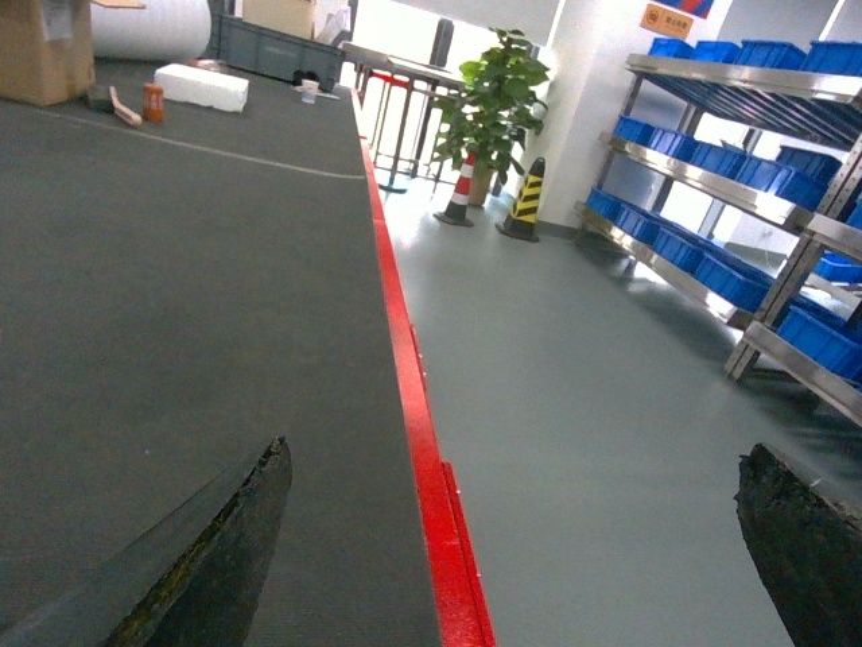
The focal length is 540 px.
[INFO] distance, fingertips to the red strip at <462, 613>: 31.0 cm.
